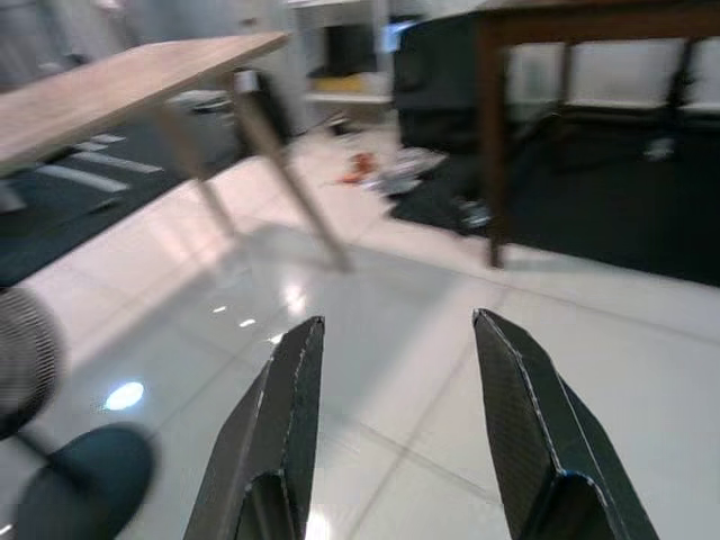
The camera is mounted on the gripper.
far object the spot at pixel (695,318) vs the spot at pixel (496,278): the spot at pixel (496,278)
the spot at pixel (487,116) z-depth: 939 mm
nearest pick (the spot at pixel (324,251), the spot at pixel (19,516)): the spot at pixel (19,516)
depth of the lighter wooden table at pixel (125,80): 892 mm
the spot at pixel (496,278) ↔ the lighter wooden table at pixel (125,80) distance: 945 mm
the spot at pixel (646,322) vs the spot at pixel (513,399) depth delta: 894 mm
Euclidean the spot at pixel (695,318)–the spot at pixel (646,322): 96 mm
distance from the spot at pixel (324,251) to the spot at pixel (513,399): 1312 mm
